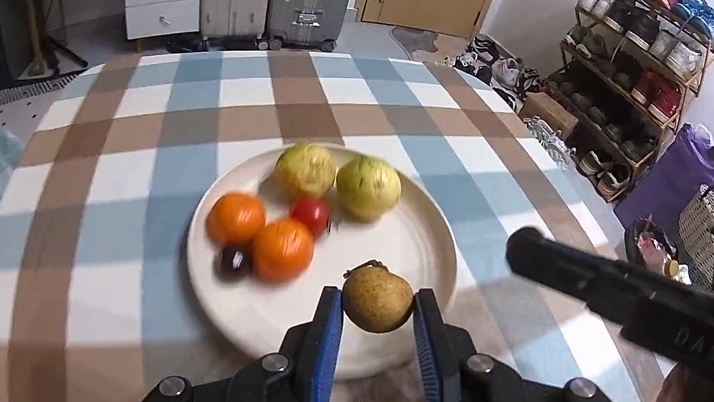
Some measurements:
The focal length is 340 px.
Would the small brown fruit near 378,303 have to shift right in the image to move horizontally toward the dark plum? no
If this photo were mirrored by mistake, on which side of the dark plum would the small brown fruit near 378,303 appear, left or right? left
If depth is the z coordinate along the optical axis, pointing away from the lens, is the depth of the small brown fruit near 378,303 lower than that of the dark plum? yes
